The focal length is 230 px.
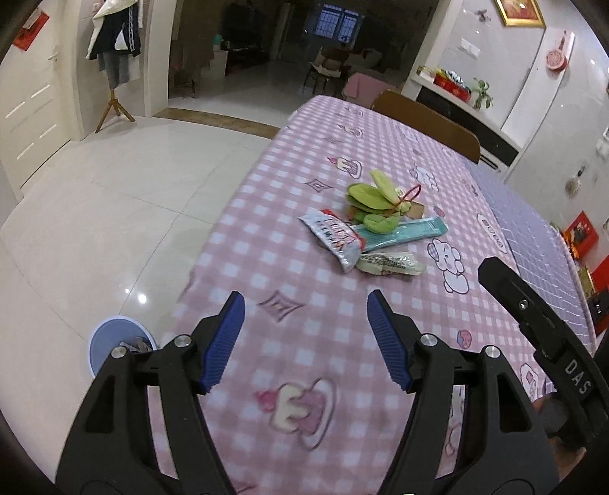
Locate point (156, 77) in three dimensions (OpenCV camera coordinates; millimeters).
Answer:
(-1399, -1471, 1460)

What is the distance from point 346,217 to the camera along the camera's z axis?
10.12 inches

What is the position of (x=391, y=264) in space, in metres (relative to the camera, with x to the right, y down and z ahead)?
(0.080, 0.027, 0.215)

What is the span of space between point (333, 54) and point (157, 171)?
2.916 meters

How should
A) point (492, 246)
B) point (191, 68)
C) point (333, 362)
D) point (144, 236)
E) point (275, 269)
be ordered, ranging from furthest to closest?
point (191, 68), point (144, 236), point (492, 246), point (275, 269), point (333, 362)

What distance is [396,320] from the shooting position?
9.2 cm

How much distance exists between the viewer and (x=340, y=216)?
0.256m

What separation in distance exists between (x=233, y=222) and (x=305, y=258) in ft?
0.247

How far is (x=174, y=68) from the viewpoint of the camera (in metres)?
1.686

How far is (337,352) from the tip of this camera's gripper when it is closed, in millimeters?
64

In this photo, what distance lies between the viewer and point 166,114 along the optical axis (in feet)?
5.761

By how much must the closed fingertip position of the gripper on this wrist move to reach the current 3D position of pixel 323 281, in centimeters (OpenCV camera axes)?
(1.4, 0.3, 6.7)

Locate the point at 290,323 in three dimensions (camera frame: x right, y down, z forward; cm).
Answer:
(-1.3, 6.5, 16.6)

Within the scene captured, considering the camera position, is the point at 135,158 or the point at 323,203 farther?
the point at 135,158

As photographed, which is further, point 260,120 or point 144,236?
point 260,120

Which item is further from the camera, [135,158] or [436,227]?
[135,158]

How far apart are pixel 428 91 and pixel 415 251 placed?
1282 mm

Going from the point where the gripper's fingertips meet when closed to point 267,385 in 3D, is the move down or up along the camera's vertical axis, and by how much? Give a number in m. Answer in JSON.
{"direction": "down", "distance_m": 0.064}

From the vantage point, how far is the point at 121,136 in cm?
139.4

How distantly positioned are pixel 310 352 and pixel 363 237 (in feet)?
0.415

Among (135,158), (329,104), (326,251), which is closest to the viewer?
(326,251)

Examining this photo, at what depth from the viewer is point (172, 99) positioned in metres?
1.991

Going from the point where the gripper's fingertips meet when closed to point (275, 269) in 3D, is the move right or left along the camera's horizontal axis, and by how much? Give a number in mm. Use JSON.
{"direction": "left", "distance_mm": 26}

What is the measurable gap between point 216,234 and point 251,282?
56mm

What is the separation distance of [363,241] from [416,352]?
15.7 centimetres

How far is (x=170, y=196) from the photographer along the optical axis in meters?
1.132

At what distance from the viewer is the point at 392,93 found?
1.986 ft
